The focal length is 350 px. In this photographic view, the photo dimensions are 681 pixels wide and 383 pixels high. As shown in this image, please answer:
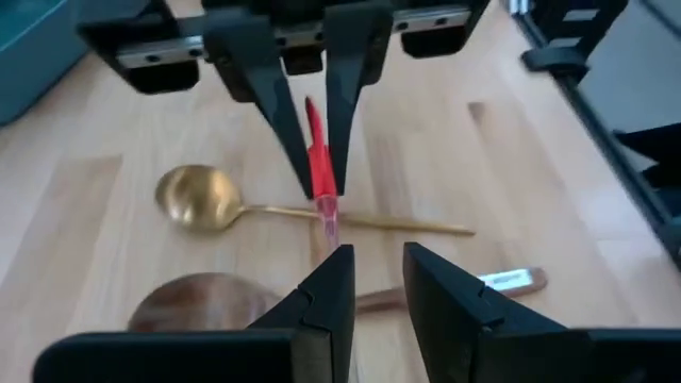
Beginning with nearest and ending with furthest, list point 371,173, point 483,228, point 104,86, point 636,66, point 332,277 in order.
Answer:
point 332,277, point 483,228, point 371,173, point 104,86, point 636,66

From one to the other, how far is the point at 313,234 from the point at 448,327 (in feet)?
0.539

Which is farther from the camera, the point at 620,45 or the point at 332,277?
the point at 620,45

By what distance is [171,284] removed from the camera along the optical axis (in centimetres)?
18.5

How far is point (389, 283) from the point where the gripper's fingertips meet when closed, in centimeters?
10.9

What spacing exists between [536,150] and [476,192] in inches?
2.77

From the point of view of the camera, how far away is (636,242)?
0.745 ft

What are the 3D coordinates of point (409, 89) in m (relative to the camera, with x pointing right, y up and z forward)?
(0.059, 0.095, 0.310)

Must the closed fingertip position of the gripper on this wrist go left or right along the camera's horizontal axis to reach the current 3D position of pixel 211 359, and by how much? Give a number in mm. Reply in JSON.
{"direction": "left", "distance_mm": 24}

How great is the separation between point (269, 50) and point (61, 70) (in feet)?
0.913

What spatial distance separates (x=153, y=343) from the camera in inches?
1.40

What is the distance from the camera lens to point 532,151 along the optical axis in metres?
0.271

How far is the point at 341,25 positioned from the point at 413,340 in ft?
0.543

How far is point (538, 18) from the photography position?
0.508 metres

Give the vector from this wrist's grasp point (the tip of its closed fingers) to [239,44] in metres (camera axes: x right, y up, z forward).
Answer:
(-0.053, 0.082, 0.033)

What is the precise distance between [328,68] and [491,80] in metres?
0.229

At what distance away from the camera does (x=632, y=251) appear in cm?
22.3

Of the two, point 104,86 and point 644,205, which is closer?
point 644,205

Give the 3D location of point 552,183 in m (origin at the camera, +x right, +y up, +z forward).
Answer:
(0.155, 0.009, 0.254)

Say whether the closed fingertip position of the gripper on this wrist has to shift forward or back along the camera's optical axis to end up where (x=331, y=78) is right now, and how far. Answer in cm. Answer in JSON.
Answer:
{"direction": "forward", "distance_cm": 3.9}

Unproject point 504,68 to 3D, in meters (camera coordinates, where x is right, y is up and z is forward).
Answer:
(0.155, 0.122, 0.329)

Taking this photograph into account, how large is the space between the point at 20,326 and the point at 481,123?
34.1 cm

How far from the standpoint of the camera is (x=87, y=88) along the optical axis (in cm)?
30.7

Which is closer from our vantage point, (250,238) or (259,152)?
(250,238)

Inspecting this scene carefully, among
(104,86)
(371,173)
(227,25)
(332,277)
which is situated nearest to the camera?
(332,277)

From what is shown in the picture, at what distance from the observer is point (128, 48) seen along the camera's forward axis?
156mm

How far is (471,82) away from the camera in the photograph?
317 millimetres
